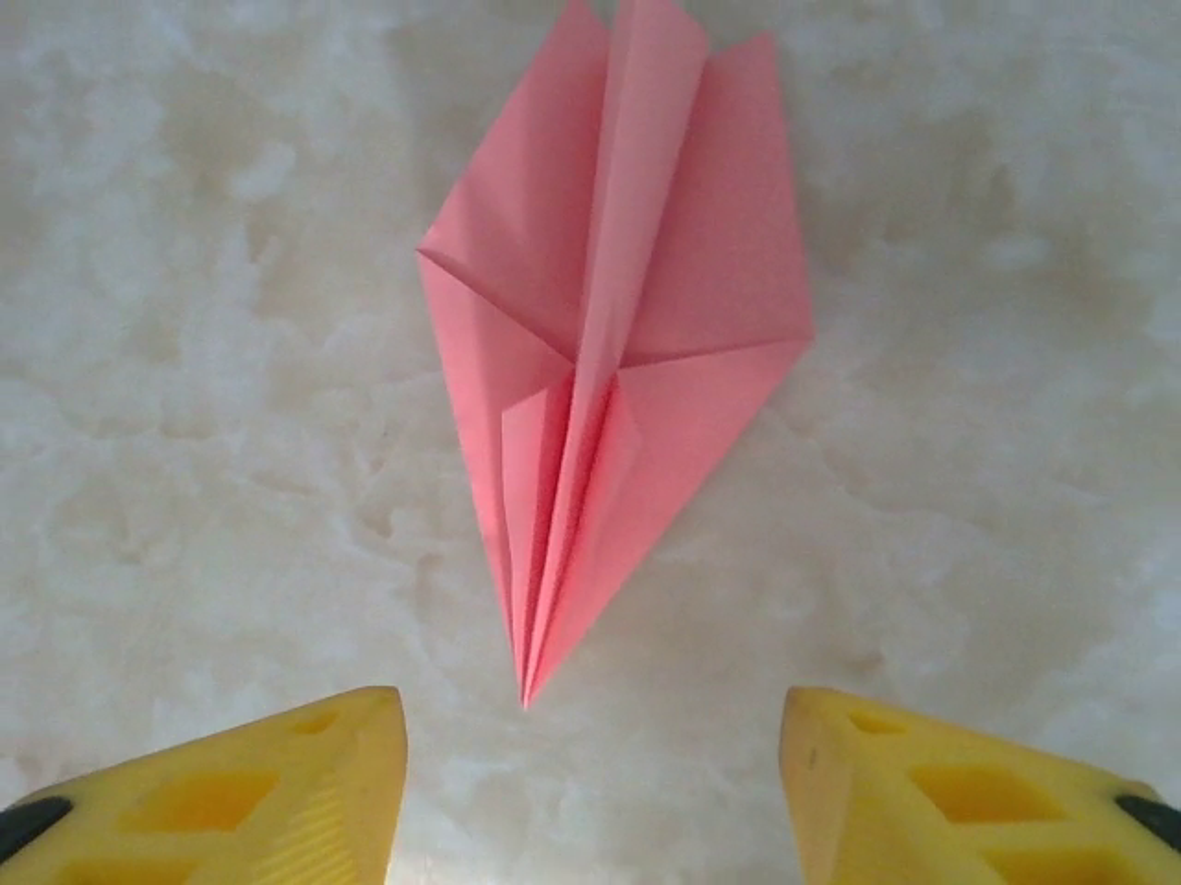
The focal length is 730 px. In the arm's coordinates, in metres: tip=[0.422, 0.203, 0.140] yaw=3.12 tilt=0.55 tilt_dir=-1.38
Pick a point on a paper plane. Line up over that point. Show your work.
Paper plane: pixel (609, 351)
Spot straight below the gripper: (646, 603)
Error right in the image ~ -0.009 m
Error up in the image ~ 0.073 m
Image right, in the arm's axes = (cos(yaw), sin(yaw)) = (cos(3.12), sin(3.12)) = (-1.000, 0.022)
Image up, in the arm's axes = (-sin(yaw), cos(yaw)) = (-0.022, -1.000)
Move = error right * image right + error up * image up = -0.009 * (-1.000, 0.022) + 0.073 * (-0.022, -1.000) = (0.007, -0.073) m
Goal = tip + move = (0.422, 0.203) + (0.007, -0.073) = (0.429, 0.130) m
Length of the move = sqrt(0.007**2 + (-0.073)**2) = 0.073 m
Lined up before the move (within 0.02 m)? 0.073 >= 0.02, so no
